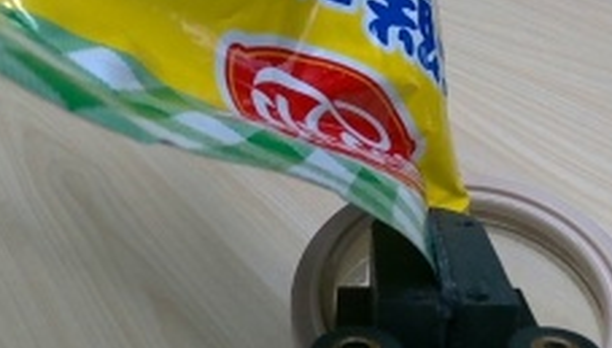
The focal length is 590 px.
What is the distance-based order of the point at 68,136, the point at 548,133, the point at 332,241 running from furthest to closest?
the point at 68,136, the point at 548,133, the point at 332,241

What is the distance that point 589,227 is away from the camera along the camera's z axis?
13.5 cm

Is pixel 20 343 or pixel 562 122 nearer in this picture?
pixel 20 343

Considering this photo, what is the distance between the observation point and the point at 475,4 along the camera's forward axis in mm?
438

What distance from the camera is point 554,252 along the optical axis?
139 mm

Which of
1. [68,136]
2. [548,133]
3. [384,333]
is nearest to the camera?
[384,333]

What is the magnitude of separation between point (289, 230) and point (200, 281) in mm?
46

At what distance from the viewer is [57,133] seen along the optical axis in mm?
349

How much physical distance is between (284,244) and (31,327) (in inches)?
4.27

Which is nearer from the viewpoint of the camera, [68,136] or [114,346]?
[114,346]

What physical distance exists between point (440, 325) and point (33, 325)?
219 millimetres

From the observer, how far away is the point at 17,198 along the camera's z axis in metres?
0.309

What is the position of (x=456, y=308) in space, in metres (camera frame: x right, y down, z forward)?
(0.020, 0.018, 0.075)

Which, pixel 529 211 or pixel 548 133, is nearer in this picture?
pixel 529 211

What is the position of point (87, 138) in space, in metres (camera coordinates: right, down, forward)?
(-0.120, -0.019, 0.342)

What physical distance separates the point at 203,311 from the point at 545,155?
19.0cm

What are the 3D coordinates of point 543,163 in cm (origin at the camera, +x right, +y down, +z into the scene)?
(12.4, -0.6, 29.6)

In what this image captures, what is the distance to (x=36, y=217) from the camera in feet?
0.976

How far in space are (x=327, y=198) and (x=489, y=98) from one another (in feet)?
0.416

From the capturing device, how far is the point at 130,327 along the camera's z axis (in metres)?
0.242

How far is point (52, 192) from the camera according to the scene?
310mm

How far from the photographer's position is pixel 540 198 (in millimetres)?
144

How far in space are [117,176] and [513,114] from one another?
0.721 ft
